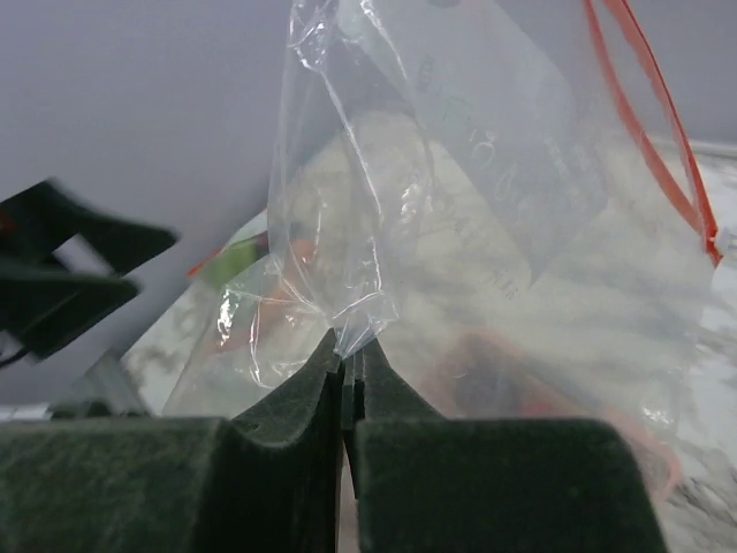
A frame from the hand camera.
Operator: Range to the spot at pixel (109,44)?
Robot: 0.677 m
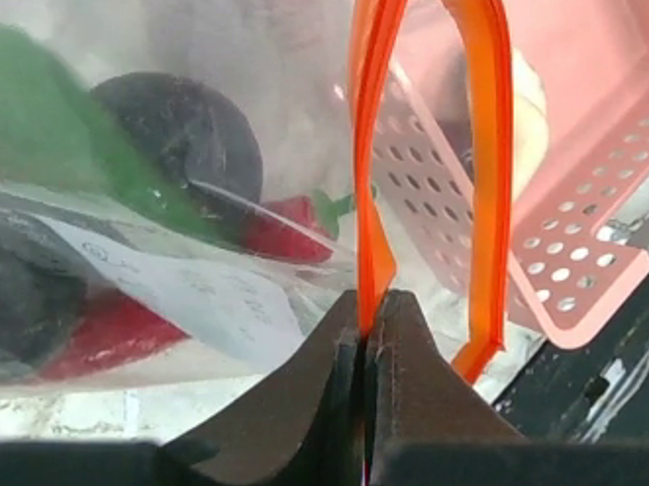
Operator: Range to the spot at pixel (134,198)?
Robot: 0.291 m
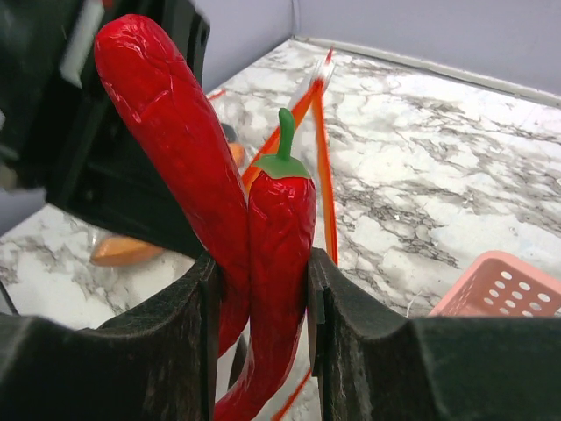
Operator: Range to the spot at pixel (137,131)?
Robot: 0.099 m
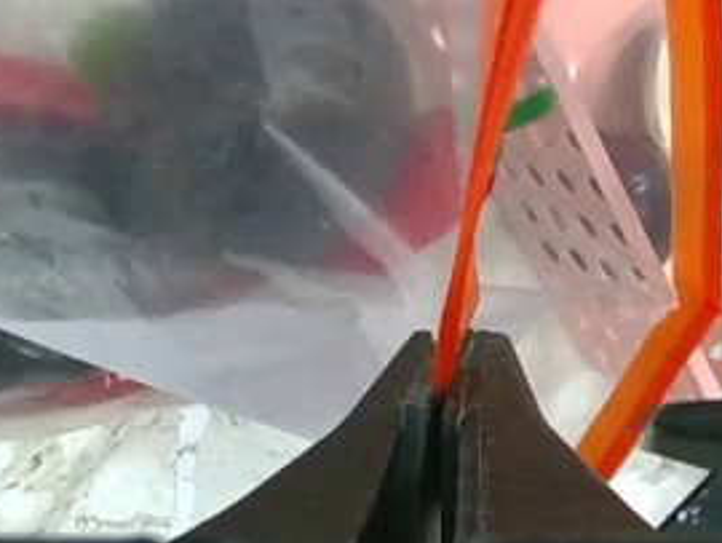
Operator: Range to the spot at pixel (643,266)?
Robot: 0.284 m
